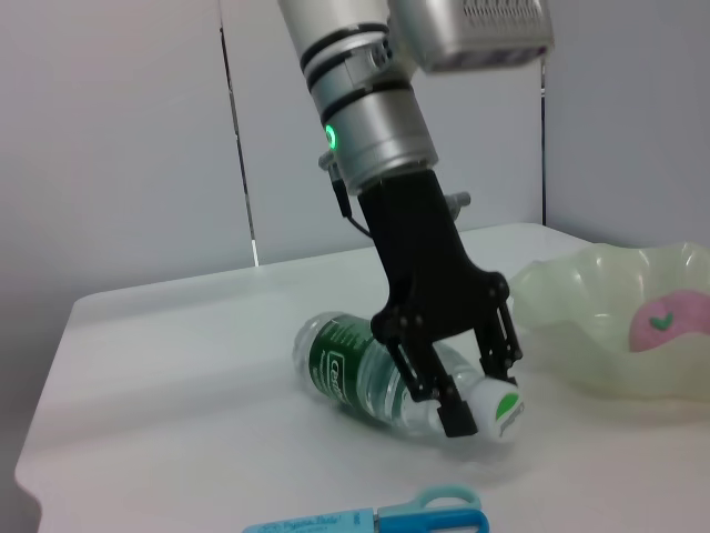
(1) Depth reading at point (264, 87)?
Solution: 807 mm
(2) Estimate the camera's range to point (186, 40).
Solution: 768 mm
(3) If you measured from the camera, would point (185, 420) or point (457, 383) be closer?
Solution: point (457, 383)
